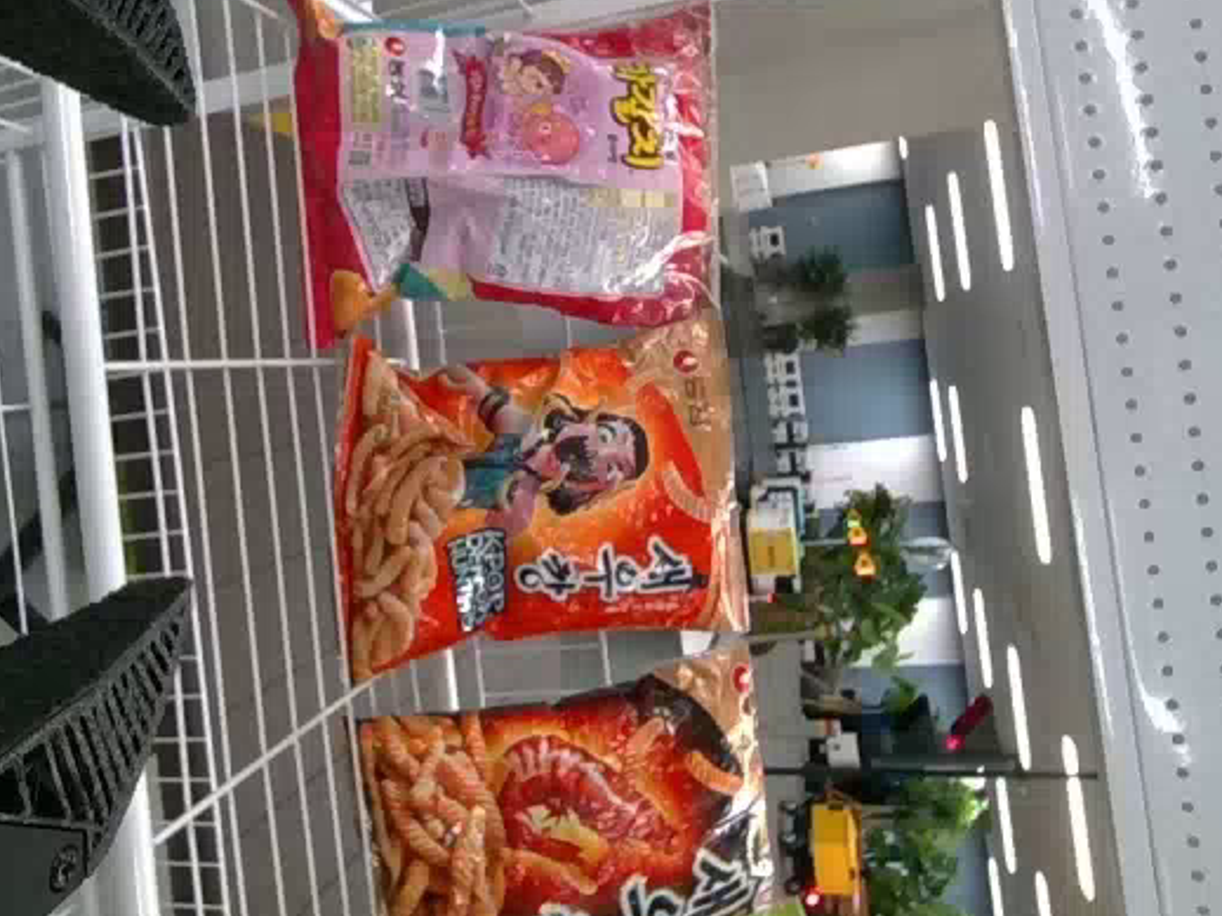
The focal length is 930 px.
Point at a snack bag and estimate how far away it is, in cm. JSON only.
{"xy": [603, 806], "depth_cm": 43.6}
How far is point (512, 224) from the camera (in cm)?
44.3
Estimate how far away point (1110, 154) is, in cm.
44.0
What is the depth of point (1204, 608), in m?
0.431
